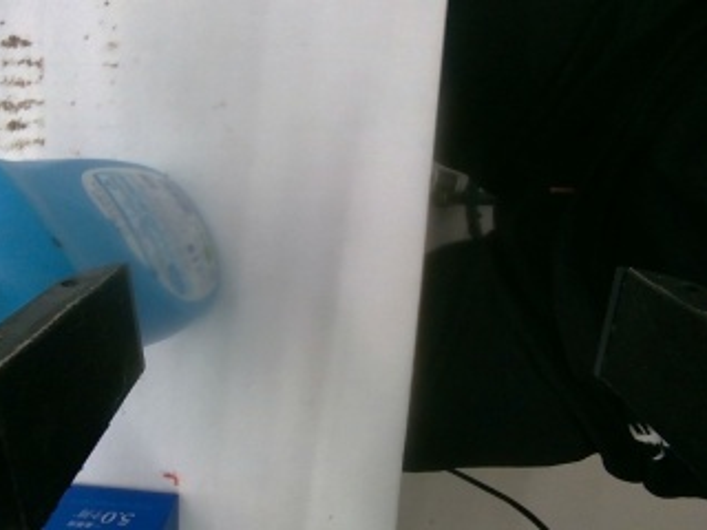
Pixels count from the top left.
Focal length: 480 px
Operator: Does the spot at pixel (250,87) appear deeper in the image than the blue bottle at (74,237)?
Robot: yes
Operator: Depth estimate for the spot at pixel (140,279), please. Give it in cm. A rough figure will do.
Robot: 17 cm
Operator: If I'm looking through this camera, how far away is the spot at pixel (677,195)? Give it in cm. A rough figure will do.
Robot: 30 cm
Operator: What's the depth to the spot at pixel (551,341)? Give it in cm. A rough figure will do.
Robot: 38 cm
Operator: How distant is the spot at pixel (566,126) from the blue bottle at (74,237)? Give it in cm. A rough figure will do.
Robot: 36 cm
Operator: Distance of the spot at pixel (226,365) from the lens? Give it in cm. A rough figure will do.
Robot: 29 cm
